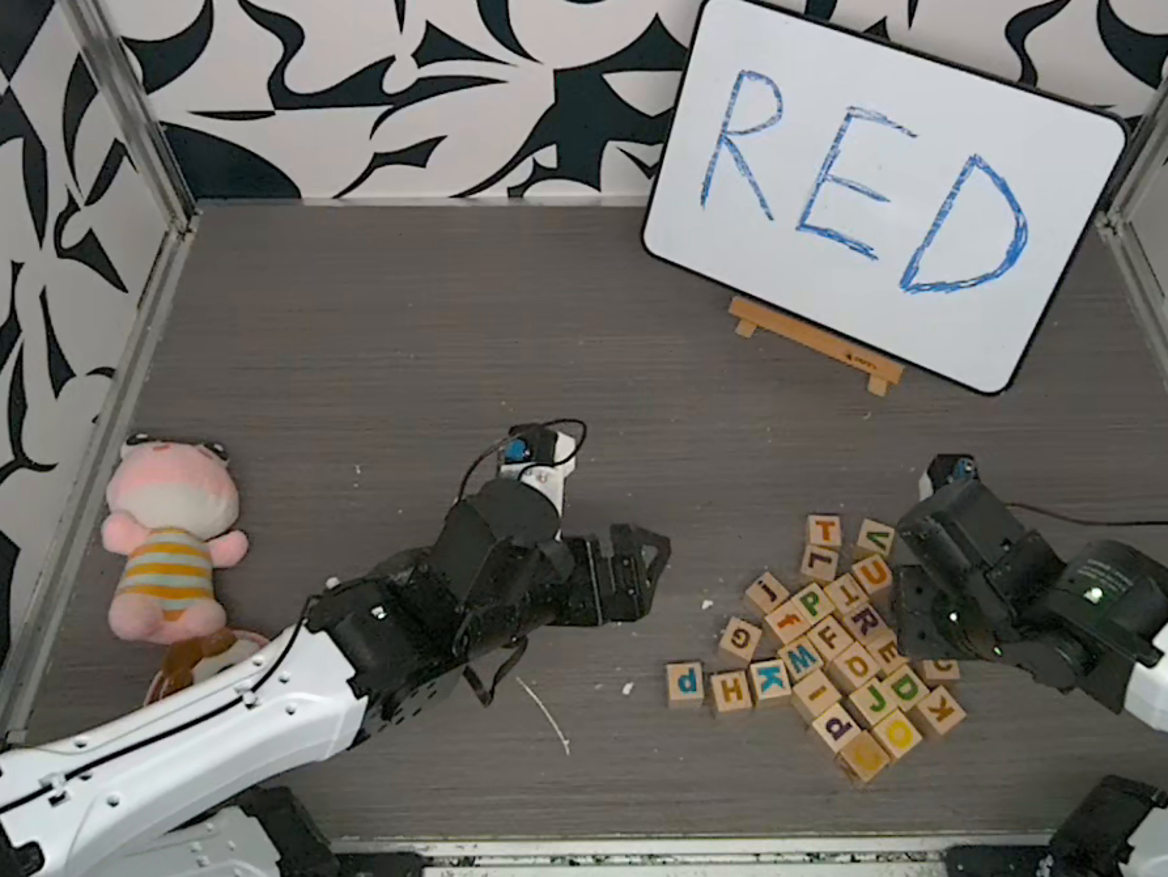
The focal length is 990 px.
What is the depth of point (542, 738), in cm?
84.1
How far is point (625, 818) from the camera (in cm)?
80.2
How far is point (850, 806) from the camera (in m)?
0.81
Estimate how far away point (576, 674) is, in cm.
87.2
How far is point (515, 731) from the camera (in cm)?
84.5
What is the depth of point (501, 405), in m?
1.04
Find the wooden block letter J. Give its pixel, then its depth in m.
(875, 700), 0.831 m
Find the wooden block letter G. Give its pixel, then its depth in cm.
(738, 642), 85.9 cm
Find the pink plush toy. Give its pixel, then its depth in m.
(175, 504), 0.893 m
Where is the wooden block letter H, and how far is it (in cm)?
(730, 689), 83.4 cm
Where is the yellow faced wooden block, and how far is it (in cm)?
(861, 758), 80.3 cm
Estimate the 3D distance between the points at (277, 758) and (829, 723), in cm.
47.5
